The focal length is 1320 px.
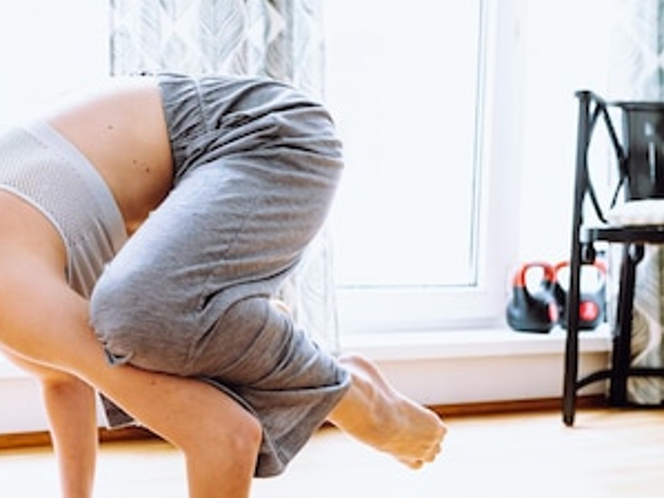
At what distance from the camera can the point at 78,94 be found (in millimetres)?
1677

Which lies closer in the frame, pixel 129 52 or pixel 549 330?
pixel 129 52

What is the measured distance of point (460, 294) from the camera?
3.52m

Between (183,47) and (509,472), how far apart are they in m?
1.10

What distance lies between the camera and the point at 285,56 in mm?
2921

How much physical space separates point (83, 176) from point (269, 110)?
27 cm

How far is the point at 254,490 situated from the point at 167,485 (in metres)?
0.17

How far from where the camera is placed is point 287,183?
5.33 ft

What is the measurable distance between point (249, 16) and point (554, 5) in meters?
1.19

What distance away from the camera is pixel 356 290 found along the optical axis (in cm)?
336

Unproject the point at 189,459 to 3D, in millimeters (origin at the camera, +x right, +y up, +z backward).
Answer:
(-159, -235, -1463)

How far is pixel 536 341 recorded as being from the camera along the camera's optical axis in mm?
3390

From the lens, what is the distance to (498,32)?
11.6ft

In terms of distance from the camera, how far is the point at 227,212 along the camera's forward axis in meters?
1.53

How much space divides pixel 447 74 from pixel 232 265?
2.18m

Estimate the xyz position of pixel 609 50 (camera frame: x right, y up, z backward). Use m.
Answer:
(0.71, 0.51, -3.50)

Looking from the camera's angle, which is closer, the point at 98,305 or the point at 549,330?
the point at 98,305

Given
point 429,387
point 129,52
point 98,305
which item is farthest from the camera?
point 429,387

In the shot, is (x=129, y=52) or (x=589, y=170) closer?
(x=129, y=52)

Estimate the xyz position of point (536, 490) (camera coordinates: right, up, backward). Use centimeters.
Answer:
(37, -44, -243)

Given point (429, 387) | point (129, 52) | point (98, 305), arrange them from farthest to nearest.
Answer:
point (429, 387)
point (129, 52)
point (98, 305)

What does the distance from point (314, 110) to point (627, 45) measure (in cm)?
194

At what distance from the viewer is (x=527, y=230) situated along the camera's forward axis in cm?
372
